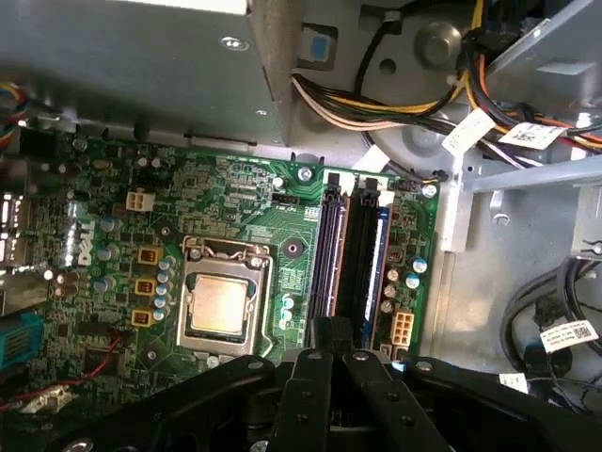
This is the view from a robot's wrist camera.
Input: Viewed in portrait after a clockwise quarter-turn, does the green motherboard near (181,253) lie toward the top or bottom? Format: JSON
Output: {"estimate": "top"}
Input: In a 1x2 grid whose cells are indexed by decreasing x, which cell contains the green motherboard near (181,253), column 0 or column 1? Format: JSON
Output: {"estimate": "column 1"}
